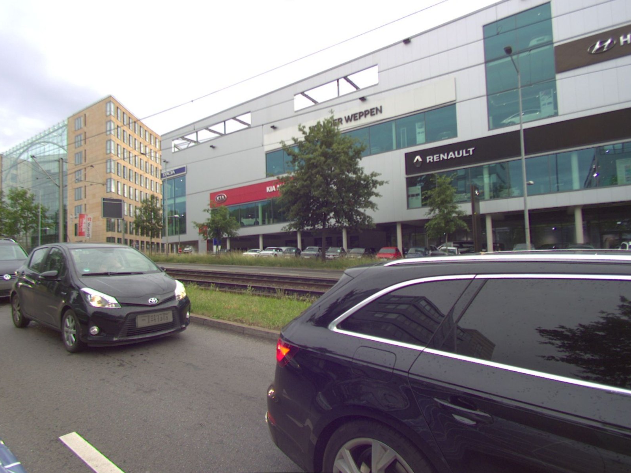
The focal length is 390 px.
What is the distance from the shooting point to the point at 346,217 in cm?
3003

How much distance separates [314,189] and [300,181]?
168 centimetres

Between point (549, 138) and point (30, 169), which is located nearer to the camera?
point (30, 169)

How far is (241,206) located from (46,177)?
25198 mm

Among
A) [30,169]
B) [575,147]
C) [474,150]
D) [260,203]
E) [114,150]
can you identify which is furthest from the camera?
[114,150]

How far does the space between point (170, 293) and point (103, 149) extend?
7565 cm

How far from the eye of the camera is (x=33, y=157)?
24.3m

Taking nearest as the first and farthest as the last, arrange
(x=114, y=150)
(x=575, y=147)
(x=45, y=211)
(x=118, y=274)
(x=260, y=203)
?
(x=118, y=274)
(x=575, y=147)
(x=260, y=203)
(x=45, y=211)
(x=114, y=150)

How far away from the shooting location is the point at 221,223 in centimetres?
3830

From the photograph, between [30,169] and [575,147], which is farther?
[575,147]

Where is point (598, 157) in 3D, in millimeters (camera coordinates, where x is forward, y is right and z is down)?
(29073, 19929, -5445)

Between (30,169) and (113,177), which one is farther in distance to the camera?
(113,177)

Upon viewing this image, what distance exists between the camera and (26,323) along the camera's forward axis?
6638 millimetres

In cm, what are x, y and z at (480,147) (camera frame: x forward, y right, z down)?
(3324, 1351, -713)

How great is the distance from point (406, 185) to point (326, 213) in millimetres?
12131

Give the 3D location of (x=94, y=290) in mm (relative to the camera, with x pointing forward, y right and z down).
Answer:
(5245, -3042, 724)

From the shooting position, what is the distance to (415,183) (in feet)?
146

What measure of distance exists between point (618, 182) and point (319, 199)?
809 inches

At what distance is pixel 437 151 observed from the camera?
3528cm

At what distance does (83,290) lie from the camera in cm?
512

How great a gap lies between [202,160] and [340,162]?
33.3m

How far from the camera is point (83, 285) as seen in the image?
5204 millimetres

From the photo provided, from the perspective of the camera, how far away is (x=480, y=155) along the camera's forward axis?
109 ft
